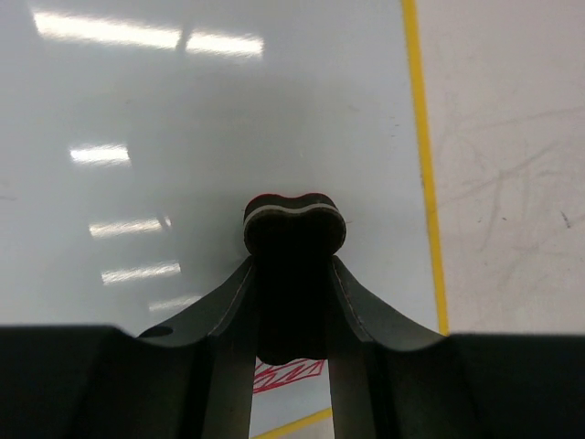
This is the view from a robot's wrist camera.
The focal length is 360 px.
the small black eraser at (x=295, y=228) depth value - 5.5 inches
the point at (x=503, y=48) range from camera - 11.8 inches
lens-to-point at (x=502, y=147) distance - 10.8 inches
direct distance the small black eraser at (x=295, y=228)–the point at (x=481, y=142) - 8.3 inches
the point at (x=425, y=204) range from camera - 10.0 inches
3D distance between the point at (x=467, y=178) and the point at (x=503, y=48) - 5.1 inches
